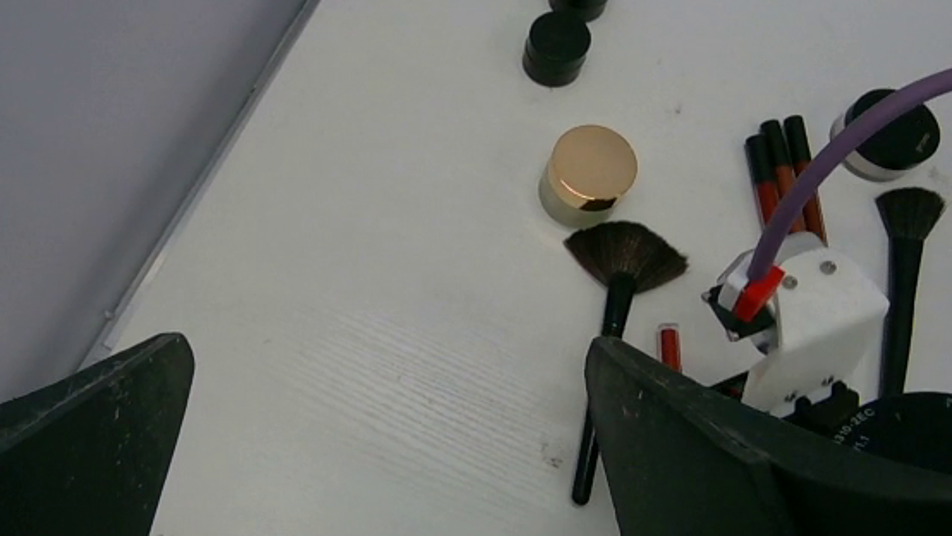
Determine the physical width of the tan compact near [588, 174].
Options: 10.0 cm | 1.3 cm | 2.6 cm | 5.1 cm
5.1 cm
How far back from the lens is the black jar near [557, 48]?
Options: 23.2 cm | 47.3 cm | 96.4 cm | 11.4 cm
47.3 cm
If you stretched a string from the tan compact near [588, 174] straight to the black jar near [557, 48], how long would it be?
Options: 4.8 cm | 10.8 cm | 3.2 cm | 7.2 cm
10.8 cm
